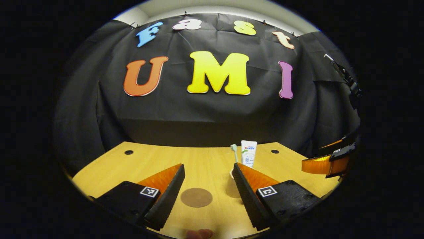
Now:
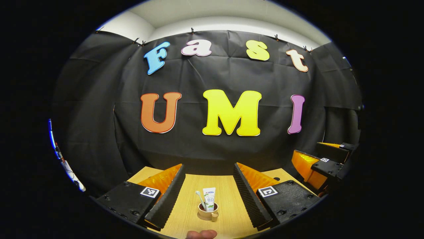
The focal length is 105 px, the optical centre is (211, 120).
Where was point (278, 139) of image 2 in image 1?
[270, 102]
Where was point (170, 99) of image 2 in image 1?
[156, 63]
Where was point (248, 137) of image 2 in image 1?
[238, 95]
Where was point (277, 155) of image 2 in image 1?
[271, 121]
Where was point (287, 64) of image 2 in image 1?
[273, 41]
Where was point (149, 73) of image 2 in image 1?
[138, 45]
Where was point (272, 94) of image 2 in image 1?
[259, 59]
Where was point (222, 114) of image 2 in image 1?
[209, 71]
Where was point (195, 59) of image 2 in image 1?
[185, 31]
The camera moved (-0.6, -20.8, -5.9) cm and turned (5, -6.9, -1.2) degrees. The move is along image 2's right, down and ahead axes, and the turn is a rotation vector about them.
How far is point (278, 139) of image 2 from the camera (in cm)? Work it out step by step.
Match in image 1: (270, 102)
Lens distortion: too large to triangulate
Depth by eye ≈ 57.4 cm
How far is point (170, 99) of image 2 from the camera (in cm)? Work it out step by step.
Match in image 1: (156, 63)
Lens distortion: too large to triangulate
Depth by eye ≈ 59.1 cm
